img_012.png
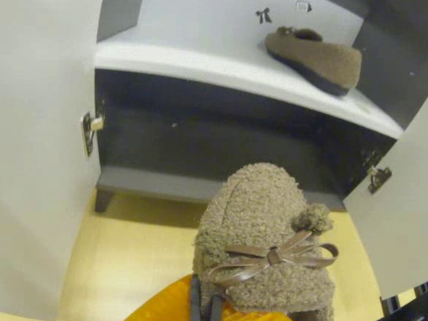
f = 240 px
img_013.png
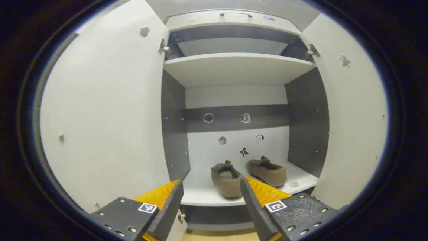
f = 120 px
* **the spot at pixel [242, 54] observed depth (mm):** 253
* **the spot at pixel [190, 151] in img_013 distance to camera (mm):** 529
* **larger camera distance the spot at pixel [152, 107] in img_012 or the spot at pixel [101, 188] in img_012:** spot at pixel [152, 107] in img_012
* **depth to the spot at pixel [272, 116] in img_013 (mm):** 511
